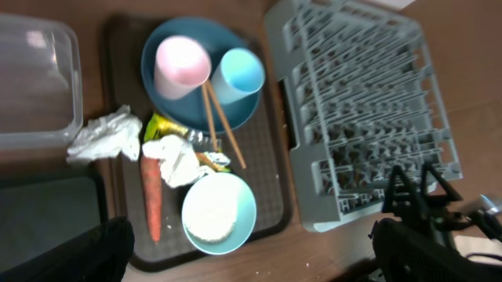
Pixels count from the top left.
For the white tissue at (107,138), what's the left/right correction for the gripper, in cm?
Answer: left by 19.2 centimeters
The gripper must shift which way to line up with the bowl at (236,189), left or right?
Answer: left
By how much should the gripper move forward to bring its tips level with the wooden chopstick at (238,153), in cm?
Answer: 27.5 centimeters
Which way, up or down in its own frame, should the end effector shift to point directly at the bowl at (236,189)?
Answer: down
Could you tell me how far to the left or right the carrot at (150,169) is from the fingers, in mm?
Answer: left by 146 millimeters
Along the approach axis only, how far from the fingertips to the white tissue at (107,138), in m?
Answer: 0.230 meters
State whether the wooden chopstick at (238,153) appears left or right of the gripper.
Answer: left
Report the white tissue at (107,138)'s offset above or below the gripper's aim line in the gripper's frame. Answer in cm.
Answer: down by 7.0 centimeters
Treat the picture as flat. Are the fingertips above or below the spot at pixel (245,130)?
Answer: below
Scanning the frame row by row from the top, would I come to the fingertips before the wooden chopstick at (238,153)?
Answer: no
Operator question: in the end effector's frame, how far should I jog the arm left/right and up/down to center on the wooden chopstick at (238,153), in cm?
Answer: left by 2.3 centimeters, down by 11.8 centimeters
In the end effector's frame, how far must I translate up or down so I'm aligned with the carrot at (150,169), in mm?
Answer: down by 124 millimeters
